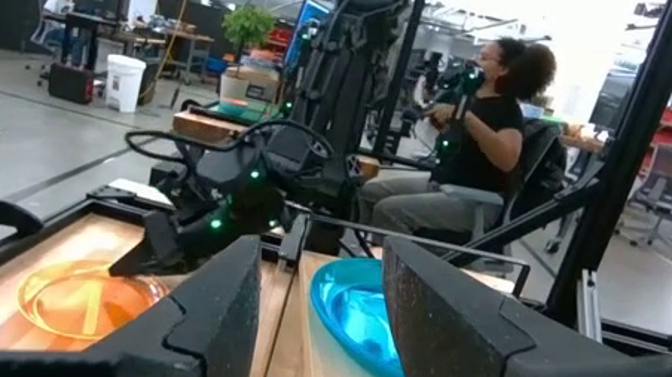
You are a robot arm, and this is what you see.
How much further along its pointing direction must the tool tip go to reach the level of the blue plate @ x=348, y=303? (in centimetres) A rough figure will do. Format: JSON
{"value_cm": 19}

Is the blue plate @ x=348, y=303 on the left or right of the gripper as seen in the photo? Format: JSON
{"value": "right"}

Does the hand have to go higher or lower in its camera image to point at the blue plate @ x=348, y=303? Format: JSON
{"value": "down"}

